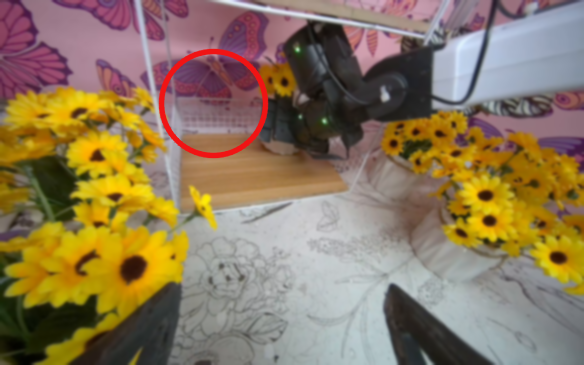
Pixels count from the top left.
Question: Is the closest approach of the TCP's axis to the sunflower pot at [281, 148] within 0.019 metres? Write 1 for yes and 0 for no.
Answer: 0

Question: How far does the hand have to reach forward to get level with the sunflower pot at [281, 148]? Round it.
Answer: 0.32 metres

